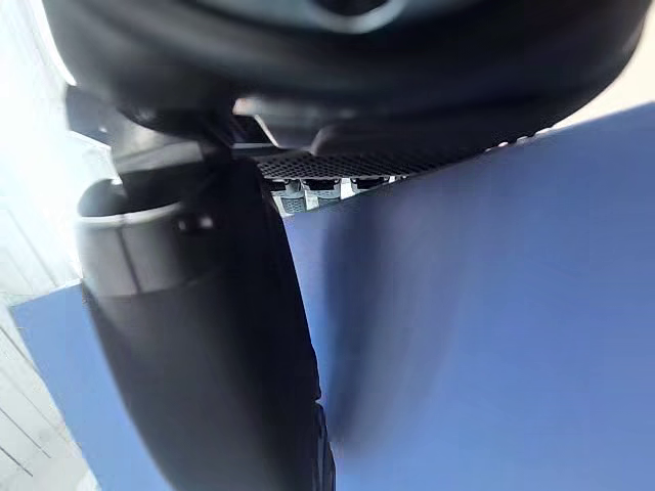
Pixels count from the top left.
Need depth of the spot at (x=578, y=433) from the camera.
0.093 m from the camera.
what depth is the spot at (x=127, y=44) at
Approximately 0.042 m.
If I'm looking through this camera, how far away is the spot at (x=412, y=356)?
The camera is 0.109 m from the spot at (x=412, y=356).
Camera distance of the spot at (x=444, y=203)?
It's 0.097 m away.
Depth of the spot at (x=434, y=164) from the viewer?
Approximately 0.088 m.
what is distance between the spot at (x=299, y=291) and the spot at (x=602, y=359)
That's roughly 0.089 m.
